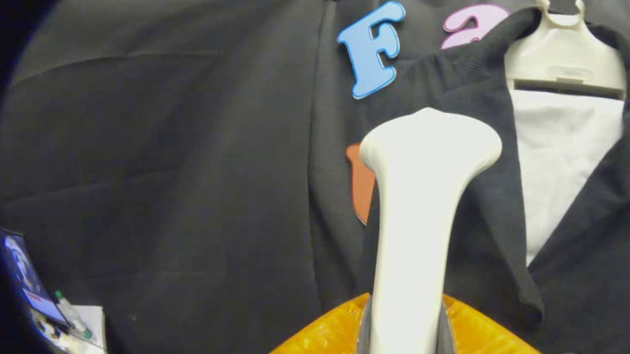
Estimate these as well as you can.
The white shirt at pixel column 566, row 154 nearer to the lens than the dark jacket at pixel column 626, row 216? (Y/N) N
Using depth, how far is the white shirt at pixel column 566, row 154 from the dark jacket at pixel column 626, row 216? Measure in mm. 90 mm
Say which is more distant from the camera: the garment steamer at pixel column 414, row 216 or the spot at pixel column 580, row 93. the spot at pixel column 580, row 93
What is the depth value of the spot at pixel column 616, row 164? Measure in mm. 127 mm
